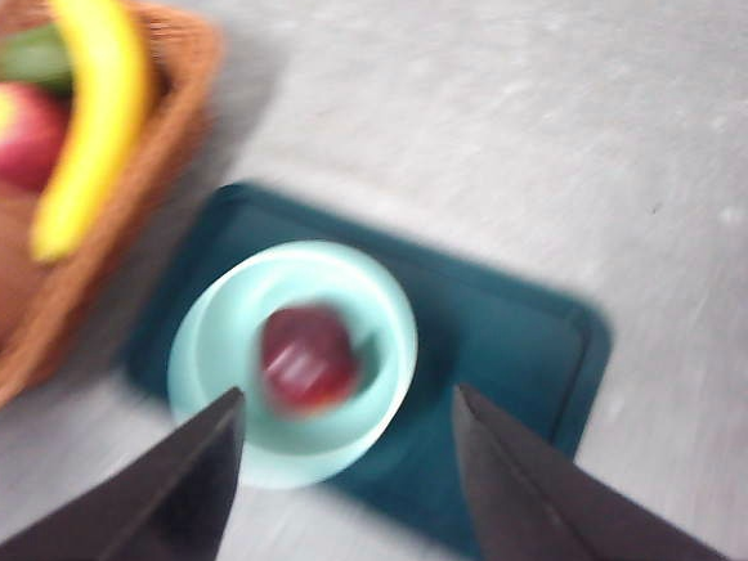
1. The dark tray at (523, 341) would linger in the frame longest under a pan in which direction, right or left?
right
2. Which half, top or bottom, does the dark tray at (523, 341) occupy after the frame is given a three-quarter turn anticlockwise?
bottom
3. Reading the photo left to right like a line of English text, do you come to the woven basket at (5, 313) after or before the photo's centre?
before
